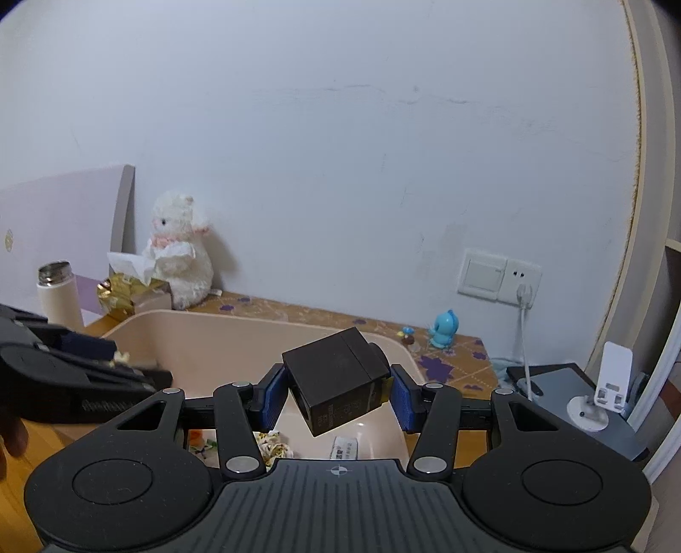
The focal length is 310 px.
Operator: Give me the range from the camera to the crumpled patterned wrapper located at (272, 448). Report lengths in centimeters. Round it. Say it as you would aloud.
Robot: twenty-eight centimetres
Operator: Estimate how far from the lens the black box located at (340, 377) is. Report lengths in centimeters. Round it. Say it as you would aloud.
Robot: twelve centimetres
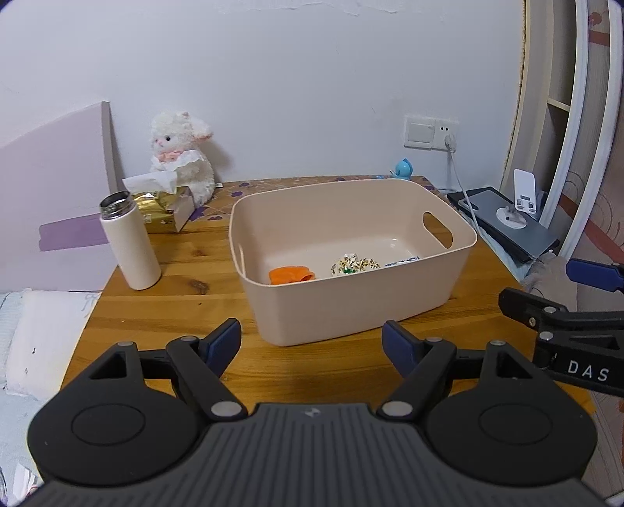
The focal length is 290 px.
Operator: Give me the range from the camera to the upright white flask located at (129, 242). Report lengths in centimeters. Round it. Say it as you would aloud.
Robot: thirty-six centimetres
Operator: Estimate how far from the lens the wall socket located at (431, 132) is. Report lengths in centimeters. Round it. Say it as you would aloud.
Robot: seventy-one centimetres
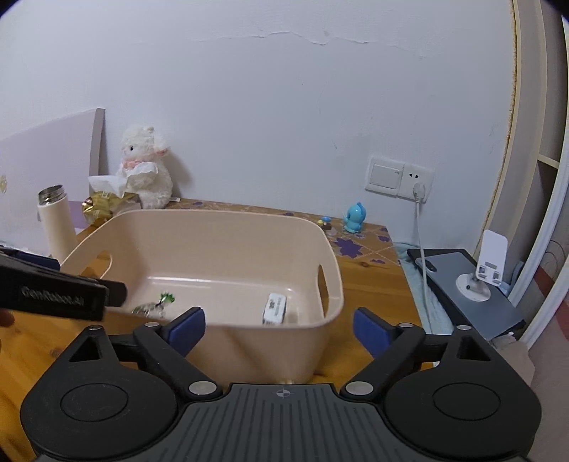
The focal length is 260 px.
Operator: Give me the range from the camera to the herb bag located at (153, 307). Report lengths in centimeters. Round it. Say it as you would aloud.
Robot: thirty-four centimetres
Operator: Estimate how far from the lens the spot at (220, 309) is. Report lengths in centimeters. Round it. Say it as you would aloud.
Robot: thirty-six centimetres
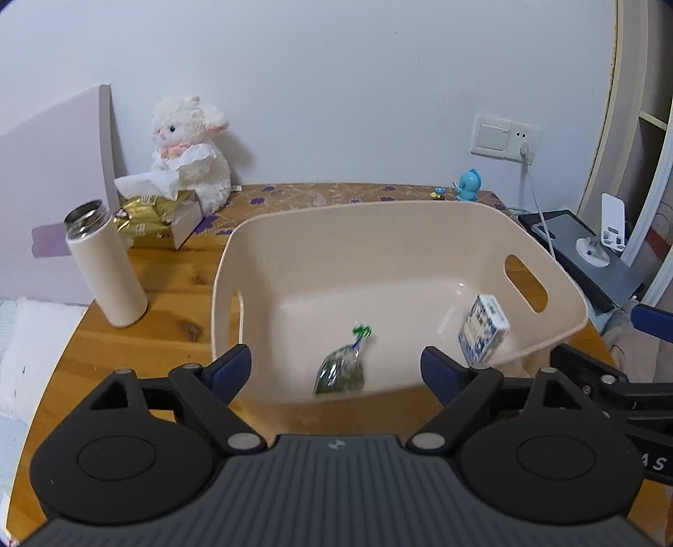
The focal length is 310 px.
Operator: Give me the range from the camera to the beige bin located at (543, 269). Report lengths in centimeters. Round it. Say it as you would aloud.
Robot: twenty-six centimetres
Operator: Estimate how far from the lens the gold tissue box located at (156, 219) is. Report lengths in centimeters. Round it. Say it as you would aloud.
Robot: forty-four centimetres
